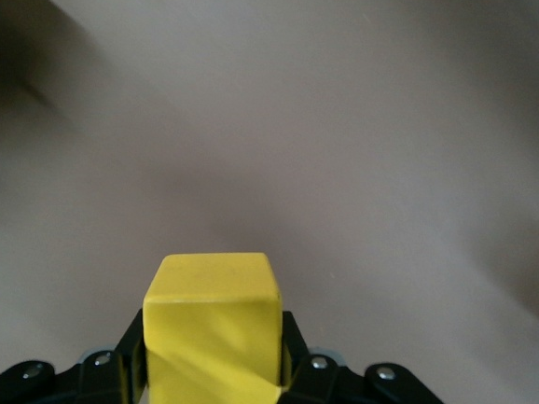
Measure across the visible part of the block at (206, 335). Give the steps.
Physical size ~ 4.8 cm
Edge pixels: (144, 337), (280, 333)
Size in pixels = sqrt((280 - 144)**2 + (337 - 333)**2) = 136 px
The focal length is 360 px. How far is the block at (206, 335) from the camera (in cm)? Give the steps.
Depth = focal length * physical size / size in pixels = 360 * 4.8 / 136 = 12.7 cm
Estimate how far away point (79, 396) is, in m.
0.098
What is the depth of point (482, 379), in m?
0.541
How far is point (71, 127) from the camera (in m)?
0.433
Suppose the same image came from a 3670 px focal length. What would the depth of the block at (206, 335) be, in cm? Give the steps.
Depth = focal length * physical size / size in pixels = 3670 * 4.8 / 136 = 129.5 cm
